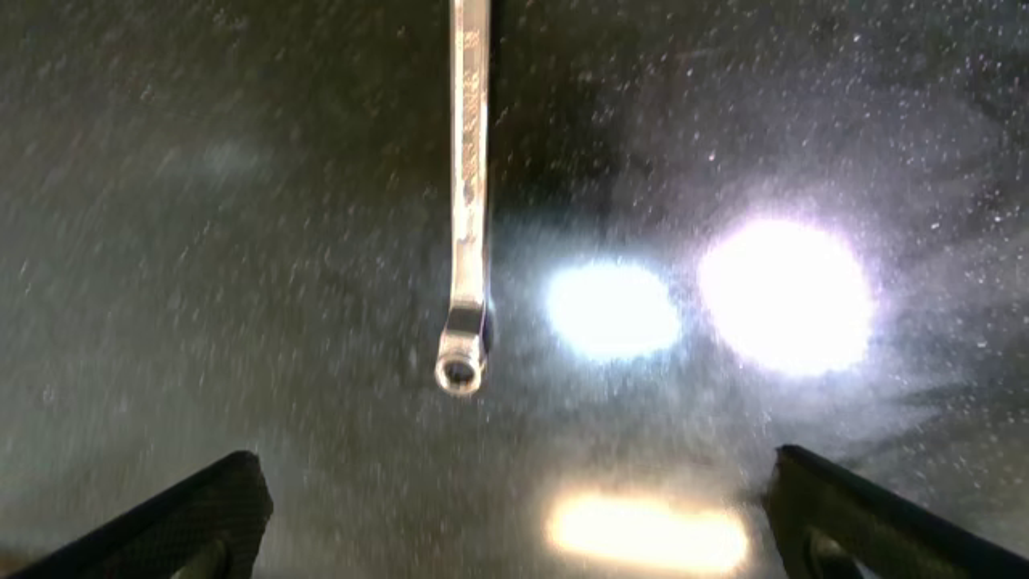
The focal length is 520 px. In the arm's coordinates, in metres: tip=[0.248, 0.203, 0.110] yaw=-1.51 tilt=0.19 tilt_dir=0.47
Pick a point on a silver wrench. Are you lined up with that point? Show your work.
Silver wrench: at (462, 340)
Where the gripper would land: (544, 309)
Gap right in the picture ~ -0.028 m
Gap up in the picture ~ -0.008 m
Picture right, in the arm's axes = (cos(yaw), sin(yaw)) = (cos(-1.51), sin(-1.51)) = (0.061, -0.998)
Picture up, in the arm's axes = (-sin(yaw), cos(yaw)) = (0.998, 0.061)
Move = gap right * picture right + gap up * picture up = -0.028 * (0.061, -0.998) + (-0.008) * (0.998, 0.061) = (-0.010, 0.027) m
Target = tip + move = (0.248, 0.203) + (-0.010, 0.027) = (0.238, 0.230) m
Distance to move = sqrt((-0.010)**2 + 0.027**2) = 0.029 m
Lined up (within 0.02 m)? 0.029 >= 0.02, so no
